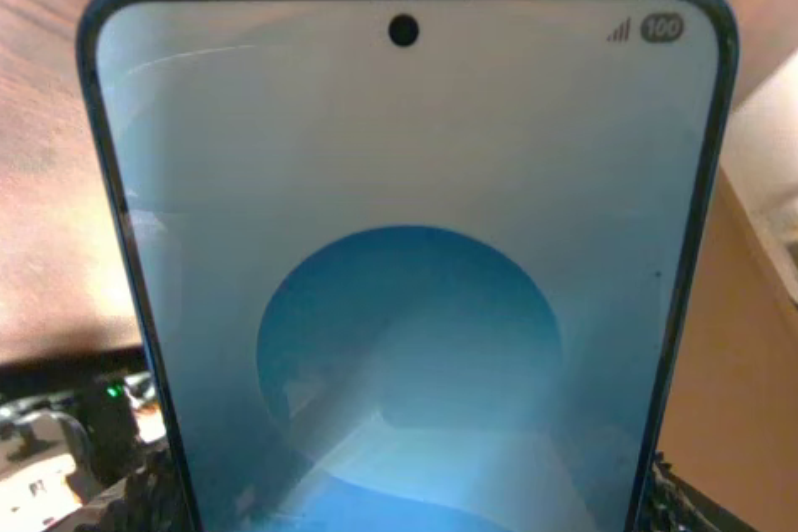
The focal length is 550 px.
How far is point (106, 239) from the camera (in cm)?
28.3
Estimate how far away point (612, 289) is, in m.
0.075
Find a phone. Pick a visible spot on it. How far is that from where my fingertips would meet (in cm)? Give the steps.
Where the fingertips would meet: pixel (419, 489), depth ~ 9.5 cm
Phone: pixel (410, 168), depth ~ 6.9 cm
Ahead = object depth - fingertip depth = 6.9 - 9.5 = -2.6 cm
Right of the fingertips ~ -0.1 cm
Down from the fingertips ~ -5.0 cm
Total distance = sqrt(ahead**2 + right**2 + down**2) = sqrt((-2.6)**2 + (-0.1)**2 + (-5.0)**2) = 5.6 cm
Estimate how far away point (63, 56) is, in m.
0.155
